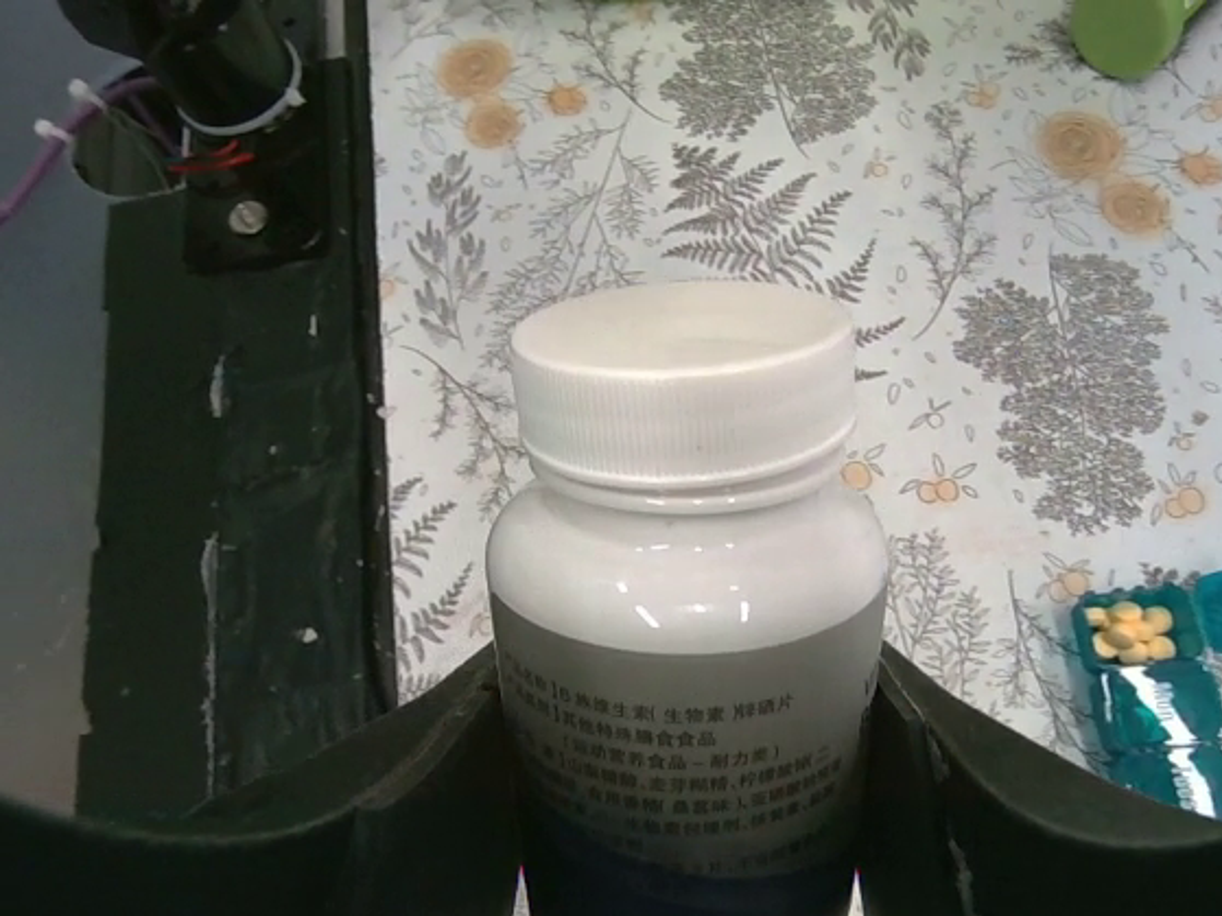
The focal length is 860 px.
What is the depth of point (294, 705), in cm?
34.4
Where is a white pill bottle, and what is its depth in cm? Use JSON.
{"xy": [687, 567], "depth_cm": 9.0}
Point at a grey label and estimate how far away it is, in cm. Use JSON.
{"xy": [702, 764], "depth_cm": 9.4}
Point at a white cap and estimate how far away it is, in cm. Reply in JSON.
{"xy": [691, 383], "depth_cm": 8.4}
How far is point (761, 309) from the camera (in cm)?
9.9
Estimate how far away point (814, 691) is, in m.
0.10
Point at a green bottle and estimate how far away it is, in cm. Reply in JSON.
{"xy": [1124, 38], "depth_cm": 38.9}
